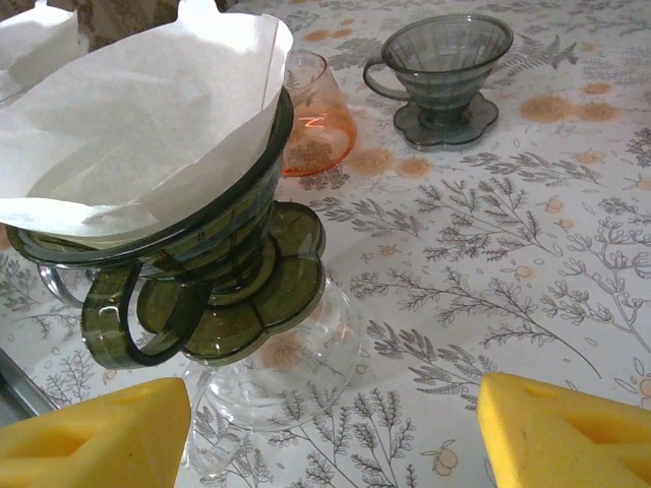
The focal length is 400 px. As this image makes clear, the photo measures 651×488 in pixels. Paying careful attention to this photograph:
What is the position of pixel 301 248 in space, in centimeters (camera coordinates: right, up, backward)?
(-1.3, -0.2, -19.5)

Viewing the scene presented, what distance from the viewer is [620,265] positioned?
0.257 m

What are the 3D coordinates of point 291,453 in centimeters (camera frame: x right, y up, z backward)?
(-2.1, -12.1, -22.7)

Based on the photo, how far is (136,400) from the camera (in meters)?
0.078

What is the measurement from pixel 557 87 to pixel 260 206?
0.387m

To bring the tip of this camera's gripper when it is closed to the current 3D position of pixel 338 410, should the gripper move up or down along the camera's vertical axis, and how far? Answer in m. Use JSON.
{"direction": "down", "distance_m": 0.064}

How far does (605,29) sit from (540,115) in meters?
0.176

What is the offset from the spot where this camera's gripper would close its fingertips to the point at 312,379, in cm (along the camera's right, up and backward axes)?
(-1.1, -5.1, -16.0)

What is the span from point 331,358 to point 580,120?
0.307 m

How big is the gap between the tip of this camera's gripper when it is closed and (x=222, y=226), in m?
0.057

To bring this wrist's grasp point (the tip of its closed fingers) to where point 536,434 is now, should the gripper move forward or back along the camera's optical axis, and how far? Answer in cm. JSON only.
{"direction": "back", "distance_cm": 2.3}

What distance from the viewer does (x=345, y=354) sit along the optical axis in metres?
0.259

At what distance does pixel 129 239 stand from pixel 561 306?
0.818 ft

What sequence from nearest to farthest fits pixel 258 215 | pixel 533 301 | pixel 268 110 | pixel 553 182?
pixel 268 110
pixel 258 215
pixel 533 301
pixel 553 182

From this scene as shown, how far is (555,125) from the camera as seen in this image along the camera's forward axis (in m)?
0.356

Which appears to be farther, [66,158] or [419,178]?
[419,178]

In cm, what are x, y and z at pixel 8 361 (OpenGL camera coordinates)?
(-25.9, -9.5, -31.8)

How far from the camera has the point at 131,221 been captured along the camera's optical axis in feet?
0.331

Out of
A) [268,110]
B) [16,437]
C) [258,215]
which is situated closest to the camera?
[16,437]

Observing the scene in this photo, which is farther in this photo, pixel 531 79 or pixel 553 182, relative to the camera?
pixel 531 79

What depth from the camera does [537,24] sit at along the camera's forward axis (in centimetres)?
47.8

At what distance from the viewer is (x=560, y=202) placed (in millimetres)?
300

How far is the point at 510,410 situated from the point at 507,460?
11 mm

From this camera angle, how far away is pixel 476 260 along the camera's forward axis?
0.284 meters

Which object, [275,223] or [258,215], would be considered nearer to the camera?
[258,215]

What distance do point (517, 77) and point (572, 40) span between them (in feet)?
0.305

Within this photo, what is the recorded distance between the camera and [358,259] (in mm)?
307
